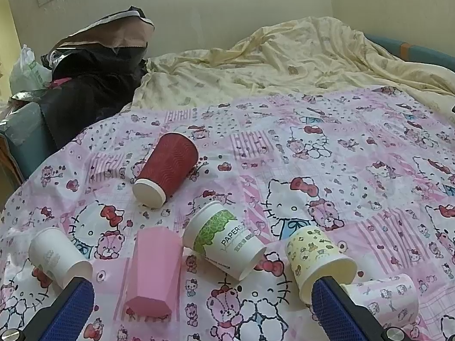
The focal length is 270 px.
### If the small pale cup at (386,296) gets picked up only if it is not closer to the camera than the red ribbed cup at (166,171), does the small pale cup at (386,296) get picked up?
no

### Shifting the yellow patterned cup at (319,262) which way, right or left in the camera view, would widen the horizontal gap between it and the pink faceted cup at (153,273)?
right

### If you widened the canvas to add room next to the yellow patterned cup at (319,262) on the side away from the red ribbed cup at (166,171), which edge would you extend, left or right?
right

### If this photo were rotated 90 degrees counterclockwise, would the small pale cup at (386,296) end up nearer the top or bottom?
top

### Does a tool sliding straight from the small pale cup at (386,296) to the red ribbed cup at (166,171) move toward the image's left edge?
yes

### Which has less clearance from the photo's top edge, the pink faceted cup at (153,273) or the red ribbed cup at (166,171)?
the red ribbed cup

